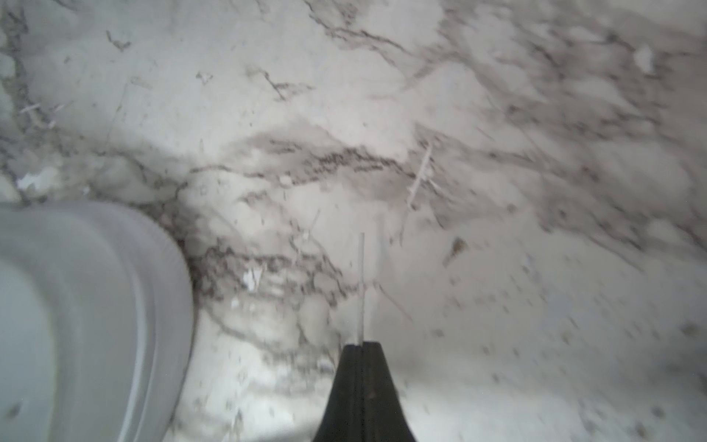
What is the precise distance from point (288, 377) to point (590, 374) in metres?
0.135

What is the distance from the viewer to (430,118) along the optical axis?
0.116m

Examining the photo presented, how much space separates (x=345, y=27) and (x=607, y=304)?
0.169 metres

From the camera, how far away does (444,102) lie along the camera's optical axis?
0.116 meters

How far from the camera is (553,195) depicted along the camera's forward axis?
0.370 feet

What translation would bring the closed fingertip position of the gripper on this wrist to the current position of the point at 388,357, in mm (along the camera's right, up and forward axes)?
(14, -8, 17)

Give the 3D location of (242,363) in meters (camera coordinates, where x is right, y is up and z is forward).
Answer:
(-0.052, -0.062, 0.114)

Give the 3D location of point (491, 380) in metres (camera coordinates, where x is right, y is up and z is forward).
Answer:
(0.061, -0.067, 0.110)

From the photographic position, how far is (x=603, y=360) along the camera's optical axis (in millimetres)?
109

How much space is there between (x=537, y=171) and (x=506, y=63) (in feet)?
0.162

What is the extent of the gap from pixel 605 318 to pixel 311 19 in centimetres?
18.7

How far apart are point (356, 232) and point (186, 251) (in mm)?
81

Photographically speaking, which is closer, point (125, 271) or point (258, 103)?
point (125, 271)

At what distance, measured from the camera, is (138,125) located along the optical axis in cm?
12.0

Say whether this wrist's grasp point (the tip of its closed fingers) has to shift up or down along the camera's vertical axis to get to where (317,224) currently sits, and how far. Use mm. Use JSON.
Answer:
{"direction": "up", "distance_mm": 48}

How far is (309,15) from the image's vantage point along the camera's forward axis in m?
0.119

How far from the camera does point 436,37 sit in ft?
0.384

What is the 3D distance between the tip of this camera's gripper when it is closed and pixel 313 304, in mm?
31

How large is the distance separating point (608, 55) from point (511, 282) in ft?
0.355

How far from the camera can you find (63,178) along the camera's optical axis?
12.0 centimetres

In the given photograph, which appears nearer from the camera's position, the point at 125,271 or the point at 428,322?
the point at 125,271

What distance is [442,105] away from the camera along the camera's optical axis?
11.6 cm

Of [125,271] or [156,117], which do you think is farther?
[156,117]

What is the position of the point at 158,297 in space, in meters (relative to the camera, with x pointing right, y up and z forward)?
(-0.073, -0.027, 0.092)

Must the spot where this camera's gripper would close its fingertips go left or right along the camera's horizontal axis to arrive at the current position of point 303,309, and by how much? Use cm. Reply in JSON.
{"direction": "left", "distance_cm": 2.4}
